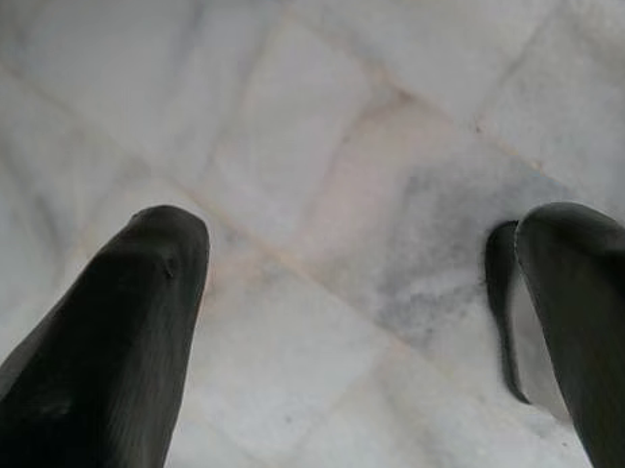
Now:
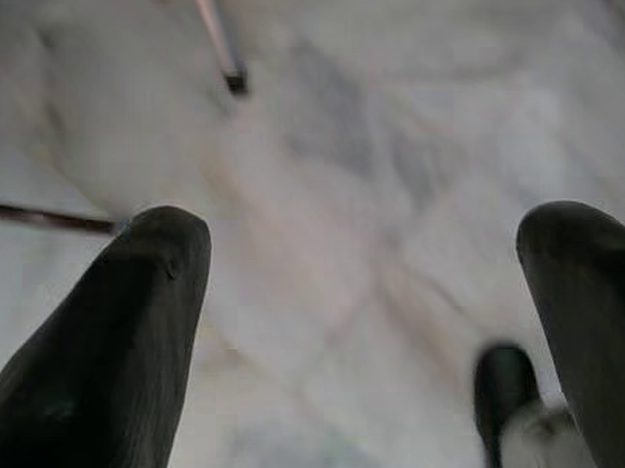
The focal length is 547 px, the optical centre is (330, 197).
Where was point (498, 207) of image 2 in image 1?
out of view
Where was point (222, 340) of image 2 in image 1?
[389, 81]
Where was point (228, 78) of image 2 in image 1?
out of view
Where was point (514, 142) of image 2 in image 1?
out of view
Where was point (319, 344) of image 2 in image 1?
[496, 75]
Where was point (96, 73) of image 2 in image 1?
out of view
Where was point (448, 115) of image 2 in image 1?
out of view
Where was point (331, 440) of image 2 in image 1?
[513, 171]
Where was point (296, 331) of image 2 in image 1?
[470, 63]
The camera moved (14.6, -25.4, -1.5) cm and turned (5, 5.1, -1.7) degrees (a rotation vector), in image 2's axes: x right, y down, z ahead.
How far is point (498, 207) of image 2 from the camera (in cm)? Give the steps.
In image 1: out of view, so can't triangulate
Depth by eye ≈ 63.9 cm
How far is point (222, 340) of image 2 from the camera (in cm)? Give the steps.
In image 1: (389, 81)
Lens distortion: small
With the camera's turn undone = (389, 81) rotated by (-5, -5.1, 1.7) degrees = (342, 132)
Parallax in y = 132 − 340 = -208 px
Pixels from centre = 132 − 197 = -65 px
Depth = (focal length × move down − pixels from centre × move ahead) / parallax = (547 × (-25.4) − (-65) × (-1.5)) / (-208) = (-13893.8 − 97.5) / (-208) = -13991.3 / (-208) = 67.3 cm
